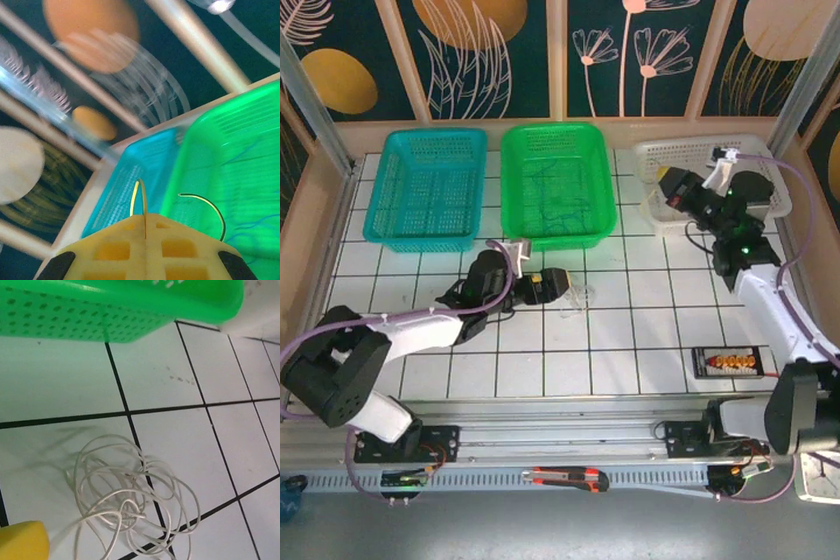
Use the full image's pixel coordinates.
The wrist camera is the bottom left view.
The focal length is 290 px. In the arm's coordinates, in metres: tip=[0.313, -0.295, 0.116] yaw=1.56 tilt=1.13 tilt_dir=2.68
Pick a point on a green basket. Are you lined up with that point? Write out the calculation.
Green basket: pixel (96, 300)
Spot straight below the gripper: (59, 555)
Error right in the picture ≈ -0.040 m, ignoring height (the point only appears right of the landing spot because of the viewpoint)
Error up in the picture ≈ 0.091 m
Picture right, in the arm's axes = (cos(yaw), sin(yaw)) = (cos(1.56), sin(1.56)) = (0.011, 1.000)
Picture up, in the arm's axes = (-sin(yaw), cos(yaw)) = (-1.000, 0.011)
Move = error right * picture right + error up * picture up = -0.040 * (0.011, 1.000) + 0.091 * (-1.000, 0.011) = (-0.091, -0.039) m
Target = tip + move = (0.313, -0.295) + (-0.091, -0.039) = (0.222, -0.334) m
Distance to move = sqrt((-0.091)^2 + (-0.039)^2) = 0.099 m
Lined up (within 0.02 m)? 0.099 >= 0.02, so no
